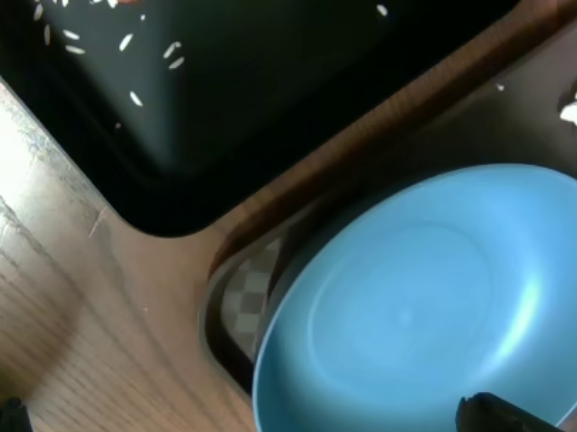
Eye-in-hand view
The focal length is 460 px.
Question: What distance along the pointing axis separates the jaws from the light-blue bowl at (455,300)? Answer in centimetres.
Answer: 16.1 cm

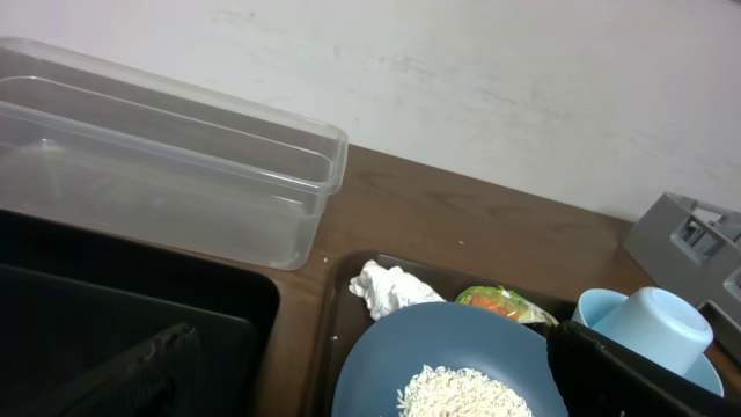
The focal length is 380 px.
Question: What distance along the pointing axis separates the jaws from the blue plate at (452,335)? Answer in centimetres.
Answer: 13.8 cm

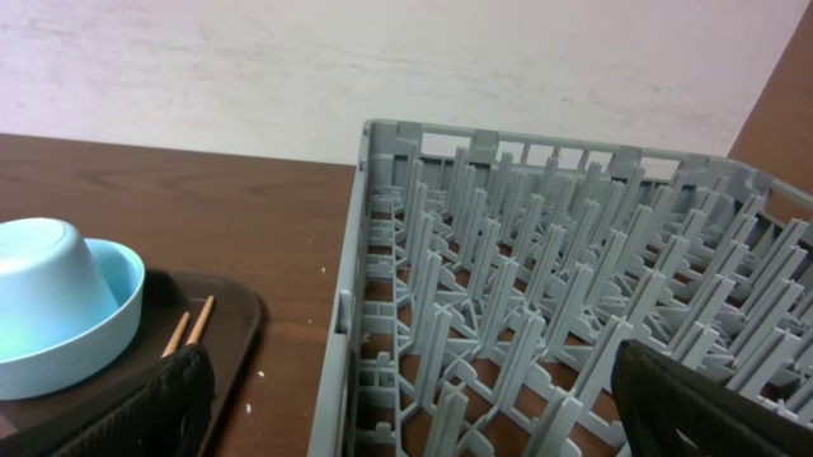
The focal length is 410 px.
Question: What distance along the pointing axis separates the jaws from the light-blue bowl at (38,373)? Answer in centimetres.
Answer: 10.3 cm

